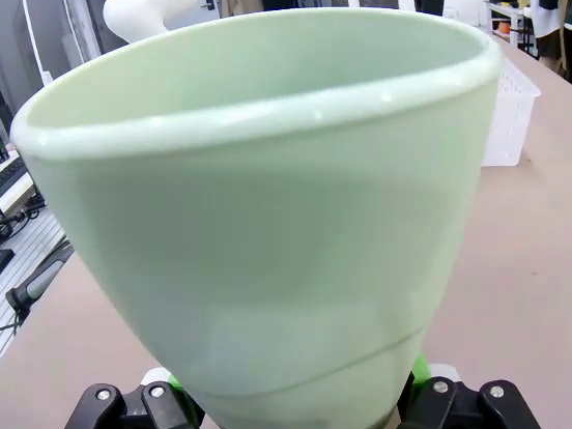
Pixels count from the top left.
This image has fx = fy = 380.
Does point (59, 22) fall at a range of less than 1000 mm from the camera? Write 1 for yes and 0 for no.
0
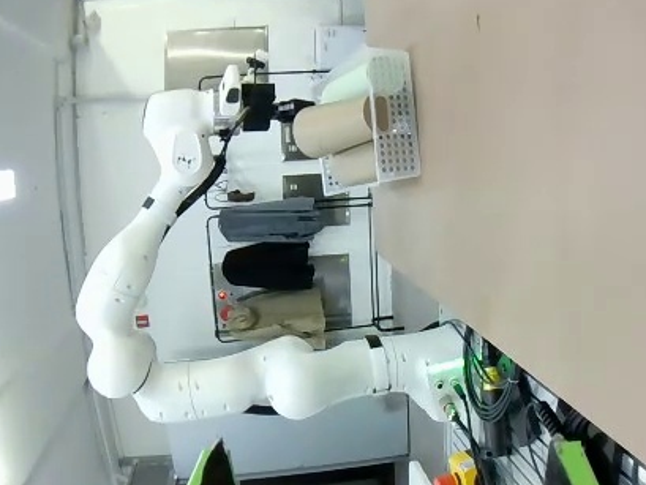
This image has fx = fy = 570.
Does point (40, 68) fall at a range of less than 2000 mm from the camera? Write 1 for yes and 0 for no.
0
